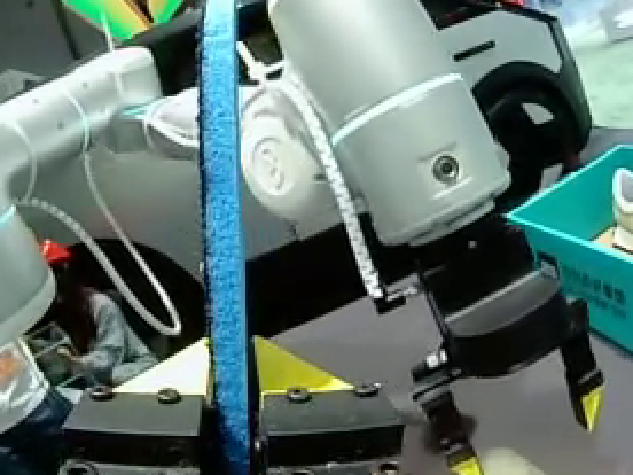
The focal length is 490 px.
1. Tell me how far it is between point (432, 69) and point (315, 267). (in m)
2.55 m
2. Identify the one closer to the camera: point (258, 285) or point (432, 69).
Point (432, 69)
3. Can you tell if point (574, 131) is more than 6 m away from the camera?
No
